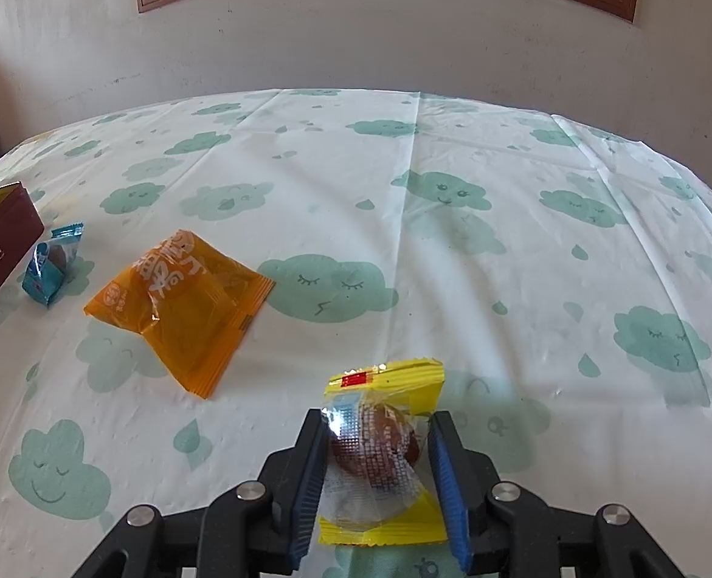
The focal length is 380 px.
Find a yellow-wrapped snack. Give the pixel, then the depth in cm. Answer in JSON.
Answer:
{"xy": [380, 436], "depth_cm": 9.6}

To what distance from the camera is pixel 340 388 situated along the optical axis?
11.4 cm

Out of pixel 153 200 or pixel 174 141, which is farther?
pixel 174 141

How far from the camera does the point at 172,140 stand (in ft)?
1.11

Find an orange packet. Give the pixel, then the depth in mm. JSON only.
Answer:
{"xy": [182, 302], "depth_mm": 140}

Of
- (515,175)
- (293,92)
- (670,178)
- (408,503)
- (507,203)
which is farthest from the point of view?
(293,92)

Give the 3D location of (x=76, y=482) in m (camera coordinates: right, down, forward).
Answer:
(-0.116, 0.074, 0.104)

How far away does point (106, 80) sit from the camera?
106.9cm

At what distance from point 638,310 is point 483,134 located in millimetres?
227

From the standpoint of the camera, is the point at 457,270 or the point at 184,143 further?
the point at 184,143

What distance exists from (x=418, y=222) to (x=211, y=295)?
12.2 centimetres

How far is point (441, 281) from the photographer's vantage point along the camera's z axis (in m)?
0.18

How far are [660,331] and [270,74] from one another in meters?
1.19

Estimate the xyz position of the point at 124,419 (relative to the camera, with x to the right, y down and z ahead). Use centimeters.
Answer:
(-9.7, 5.1, 12.7)

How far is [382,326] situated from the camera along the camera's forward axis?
6.25 inches

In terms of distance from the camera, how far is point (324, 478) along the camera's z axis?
93mm

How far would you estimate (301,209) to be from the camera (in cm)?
22.4

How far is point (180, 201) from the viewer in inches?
9.54

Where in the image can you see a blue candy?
(53, 265)

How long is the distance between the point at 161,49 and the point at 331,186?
4.151 ft
